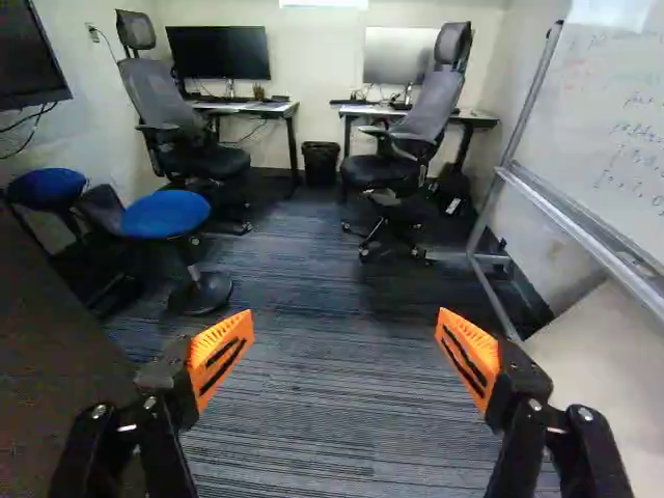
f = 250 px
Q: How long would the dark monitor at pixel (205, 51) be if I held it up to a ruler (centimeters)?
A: 80.0
